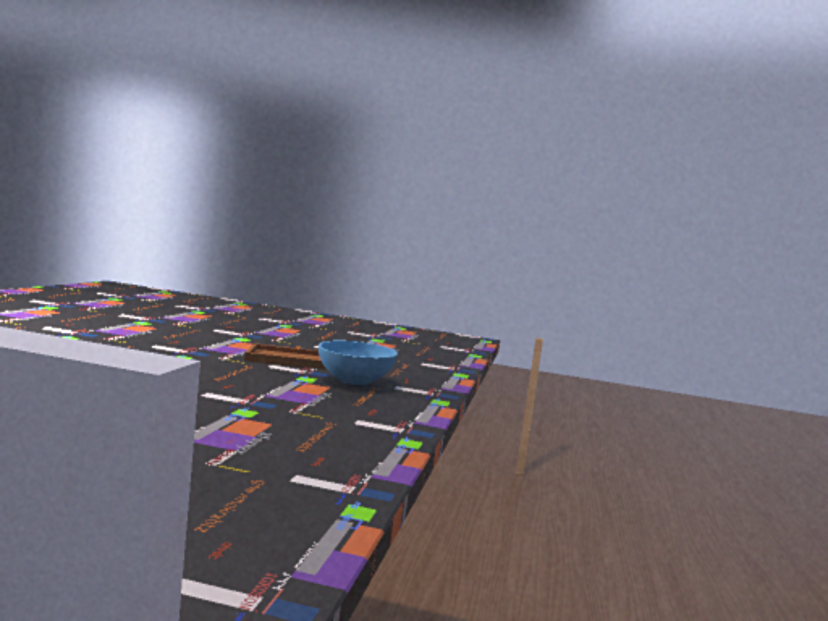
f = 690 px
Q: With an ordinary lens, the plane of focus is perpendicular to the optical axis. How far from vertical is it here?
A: 7 deg
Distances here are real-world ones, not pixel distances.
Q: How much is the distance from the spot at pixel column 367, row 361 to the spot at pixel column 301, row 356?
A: 0.19 metres
